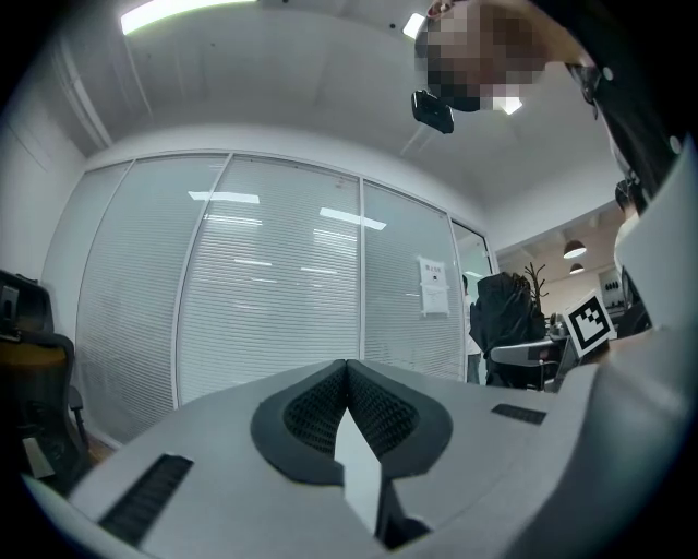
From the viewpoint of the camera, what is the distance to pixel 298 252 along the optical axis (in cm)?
89.0

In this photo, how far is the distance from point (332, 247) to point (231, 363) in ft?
2.699

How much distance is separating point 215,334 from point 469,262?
7.147 ft

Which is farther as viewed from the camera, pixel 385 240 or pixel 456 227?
pixel 456 227

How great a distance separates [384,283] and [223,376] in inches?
40.81

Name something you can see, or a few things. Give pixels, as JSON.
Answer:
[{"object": "umbrella", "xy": [507, 316]}]

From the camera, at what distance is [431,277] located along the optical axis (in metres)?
1.189

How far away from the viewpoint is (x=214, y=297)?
691 millimetres

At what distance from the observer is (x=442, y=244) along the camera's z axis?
1336 millimetres

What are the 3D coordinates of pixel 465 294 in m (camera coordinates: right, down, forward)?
(1.093, 0.128, 1.338)

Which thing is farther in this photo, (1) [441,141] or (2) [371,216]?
(1) [441,141]

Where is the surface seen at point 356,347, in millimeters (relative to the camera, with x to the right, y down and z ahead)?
(49, 377, 882)

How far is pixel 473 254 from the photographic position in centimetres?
159.9

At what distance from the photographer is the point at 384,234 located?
112.1 cm

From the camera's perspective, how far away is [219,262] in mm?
731

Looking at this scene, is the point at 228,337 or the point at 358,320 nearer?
the point at 228,337

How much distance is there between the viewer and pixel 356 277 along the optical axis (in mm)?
977

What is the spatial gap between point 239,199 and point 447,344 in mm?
1764
